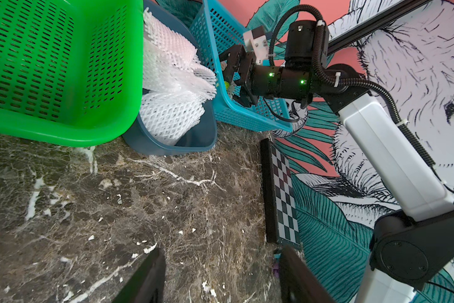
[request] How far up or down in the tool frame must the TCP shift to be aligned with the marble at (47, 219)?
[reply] 79 mm down.
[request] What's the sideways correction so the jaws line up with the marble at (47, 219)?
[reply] 176 mm left.
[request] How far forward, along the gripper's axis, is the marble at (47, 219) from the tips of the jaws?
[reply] About 94 mm.
